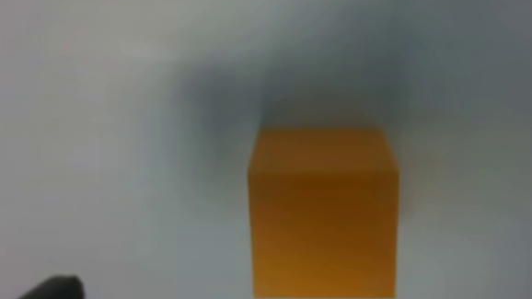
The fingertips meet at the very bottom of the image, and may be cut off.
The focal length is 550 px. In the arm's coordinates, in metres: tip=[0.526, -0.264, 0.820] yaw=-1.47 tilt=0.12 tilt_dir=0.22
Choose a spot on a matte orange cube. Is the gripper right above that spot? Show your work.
Matte orange cube: at (323, 212)
Going straight down, the gripper lands at: (311, 239)
Offset right in the picture ≈ 0.003 m
Offset up in the picture ≈ 0.008 m
Picture right, in the arm's axes = (cos(yaw), sin(yaw)) = (cos(-1.47), sin(-1.47)) = (0.101, -0.995)
Picture up, in the arm's axes = (-sin(yaw), cos(yaw)) = (0.995, 0.101)
Move = offset right · picture right + offset up · picture up = 0.003 · (0.101, -0.995) + 0.008 · (0.995, 0.101) = (0.008, -0.002) m
Goal = tip + move = (0.526, -0.264) + (0.008, -0.002) = (0.534, -0.266) m
Distance to move = √(0.008² + (-0.002)²) = 0.008 m
Lined up (within 0.02 m)? 0.008 < 0.02, so yes
